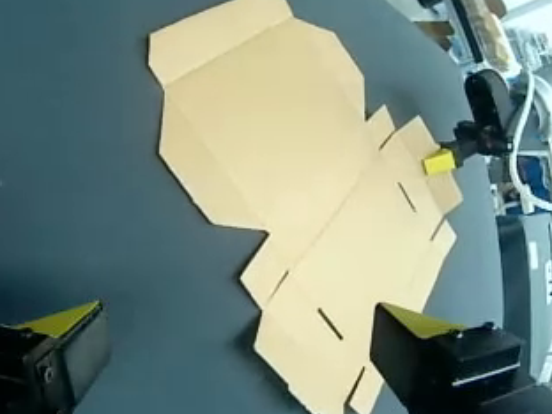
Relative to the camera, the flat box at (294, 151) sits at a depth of 0.339 metres.
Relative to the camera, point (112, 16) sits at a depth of 0.234 metres.
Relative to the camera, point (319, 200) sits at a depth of 0.349 metres.
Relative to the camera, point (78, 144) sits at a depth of 0.208 metres.
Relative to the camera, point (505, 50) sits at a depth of 1.412 metres.
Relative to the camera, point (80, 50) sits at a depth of 0.214 metres.
